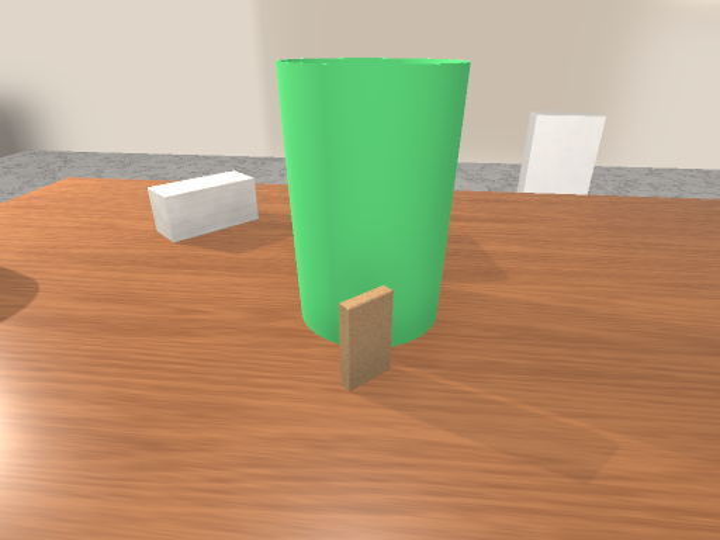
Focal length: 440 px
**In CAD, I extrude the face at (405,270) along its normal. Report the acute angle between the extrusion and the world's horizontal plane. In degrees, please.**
2

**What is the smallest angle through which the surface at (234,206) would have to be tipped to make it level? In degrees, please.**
90

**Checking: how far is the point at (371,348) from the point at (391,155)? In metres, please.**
0.119

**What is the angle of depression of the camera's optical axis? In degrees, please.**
27

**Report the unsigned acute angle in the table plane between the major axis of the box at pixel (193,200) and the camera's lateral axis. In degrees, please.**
44

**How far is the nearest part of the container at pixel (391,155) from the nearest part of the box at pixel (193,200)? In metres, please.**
0.188

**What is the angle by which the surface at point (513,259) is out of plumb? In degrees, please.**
90

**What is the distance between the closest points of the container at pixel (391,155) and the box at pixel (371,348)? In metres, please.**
0.015

